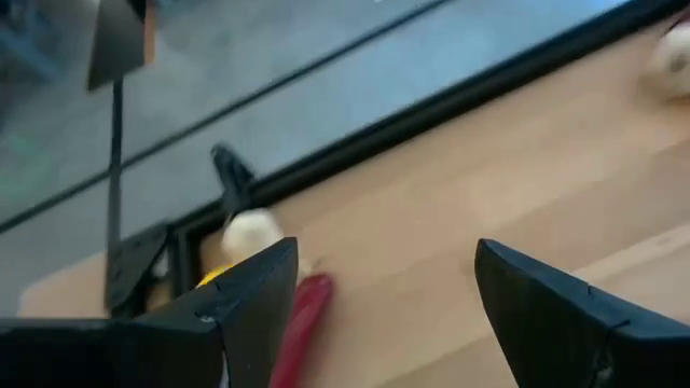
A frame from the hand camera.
pixel (x=5, y=261)/pixel (x=94, y=45) closer to camera: Pixel (x=5, y=261).
depth of pixel (x=127, y=124): 1.89 m.
distance camera to pixel (x=187, y=183): 1.55 m.
camera-to-pixel (x=616, y=332) distance: 0.06 m.
